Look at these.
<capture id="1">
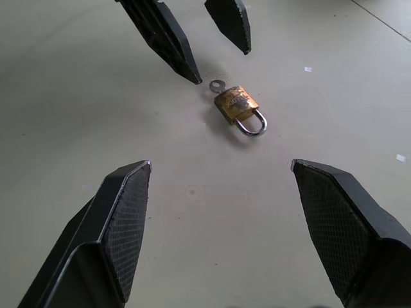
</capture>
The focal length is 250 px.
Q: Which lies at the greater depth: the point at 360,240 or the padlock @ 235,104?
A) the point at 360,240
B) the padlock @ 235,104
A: B)
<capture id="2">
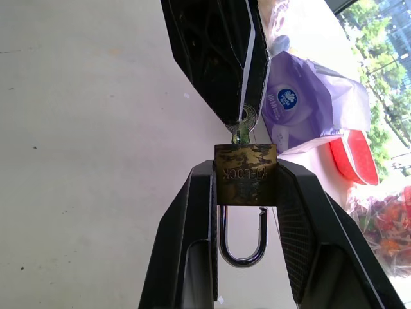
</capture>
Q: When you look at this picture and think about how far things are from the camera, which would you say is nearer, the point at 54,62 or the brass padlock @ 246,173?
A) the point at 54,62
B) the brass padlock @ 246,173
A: B)
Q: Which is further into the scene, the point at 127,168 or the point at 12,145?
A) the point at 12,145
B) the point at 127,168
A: B)
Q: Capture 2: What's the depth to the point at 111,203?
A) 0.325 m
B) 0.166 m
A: B)
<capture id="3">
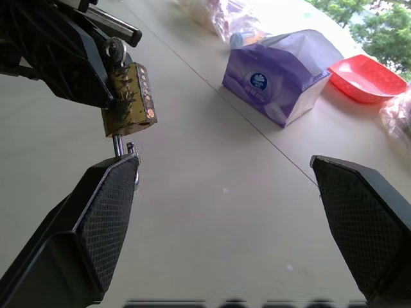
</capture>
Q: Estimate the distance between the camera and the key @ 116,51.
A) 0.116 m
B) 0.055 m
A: A)
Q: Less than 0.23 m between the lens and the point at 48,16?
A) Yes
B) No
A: A)
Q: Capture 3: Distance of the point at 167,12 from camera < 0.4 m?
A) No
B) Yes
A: A)
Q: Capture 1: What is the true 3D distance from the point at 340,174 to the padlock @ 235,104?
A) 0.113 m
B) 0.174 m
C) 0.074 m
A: A)
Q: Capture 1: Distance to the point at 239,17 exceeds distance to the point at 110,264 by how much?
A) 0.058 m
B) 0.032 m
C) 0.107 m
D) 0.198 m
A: C)
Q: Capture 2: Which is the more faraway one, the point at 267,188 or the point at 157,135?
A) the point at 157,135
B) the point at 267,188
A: A)
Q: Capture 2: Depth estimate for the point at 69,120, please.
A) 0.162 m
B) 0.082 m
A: A)
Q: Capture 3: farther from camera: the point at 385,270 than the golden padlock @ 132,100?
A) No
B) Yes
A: A)
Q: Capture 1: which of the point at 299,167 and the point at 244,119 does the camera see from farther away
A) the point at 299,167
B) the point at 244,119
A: B)
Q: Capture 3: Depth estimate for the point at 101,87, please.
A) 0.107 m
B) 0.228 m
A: A)
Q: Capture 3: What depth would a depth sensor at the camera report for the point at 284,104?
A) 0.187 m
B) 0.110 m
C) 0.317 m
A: C)
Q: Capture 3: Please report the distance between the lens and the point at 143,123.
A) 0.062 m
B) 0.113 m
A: B)
